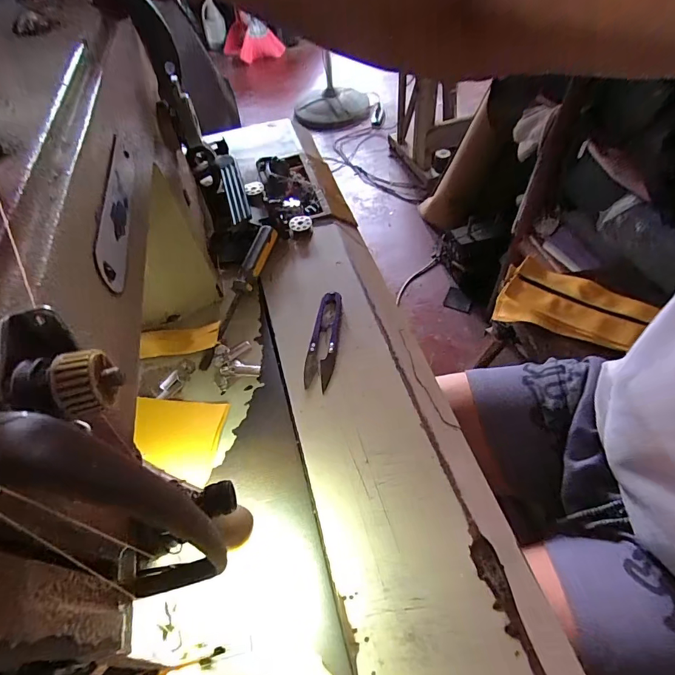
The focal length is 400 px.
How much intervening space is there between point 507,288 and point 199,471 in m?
0.65

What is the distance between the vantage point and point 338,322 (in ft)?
1.20

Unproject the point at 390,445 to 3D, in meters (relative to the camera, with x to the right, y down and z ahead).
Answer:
(0.038, 0.078, 0.289)

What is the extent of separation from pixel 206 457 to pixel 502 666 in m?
0.22

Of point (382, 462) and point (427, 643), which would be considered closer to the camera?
point (427, 643)

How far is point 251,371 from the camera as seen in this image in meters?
0.34

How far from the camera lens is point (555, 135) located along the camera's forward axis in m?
0.84

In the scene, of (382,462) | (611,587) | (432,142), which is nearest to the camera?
(382,462)

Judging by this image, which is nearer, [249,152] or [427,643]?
[427,643]

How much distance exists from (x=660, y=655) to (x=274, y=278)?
445 millimetres

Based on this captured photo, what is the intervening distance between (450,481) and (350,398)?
94 millimetres

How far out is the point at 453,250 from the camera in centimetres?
138.7

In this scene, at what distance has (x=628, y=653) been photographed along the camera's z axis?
31.4 cm

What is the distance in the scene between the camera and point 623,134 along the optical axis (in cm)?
80.0

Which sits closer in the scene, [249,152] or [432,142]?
[249,152]

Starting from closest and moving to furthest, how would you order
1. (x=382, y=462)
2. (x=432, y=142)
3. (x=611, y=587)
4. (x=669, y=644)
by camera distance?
(x=382, y=462)
(x=669, y=644)
(x=611, y=587)
(x=432, y=142)

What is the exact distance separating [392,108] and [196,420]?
247.5 cm

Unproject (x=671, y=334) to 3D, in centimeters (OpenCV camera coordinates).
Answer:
(22.6, -0.2, 28.0)

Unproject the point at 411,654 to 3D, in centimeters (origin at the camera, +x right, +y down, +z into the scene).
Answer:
(4.0, 17.1, 21.5)

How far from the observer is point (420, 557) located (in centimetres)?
24.3

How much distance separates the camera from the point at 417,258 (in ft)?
5.51

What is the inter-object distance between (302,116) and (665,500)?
97.54 inches

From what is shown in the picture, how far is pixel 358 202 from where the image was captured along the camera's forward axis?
185.3 cm
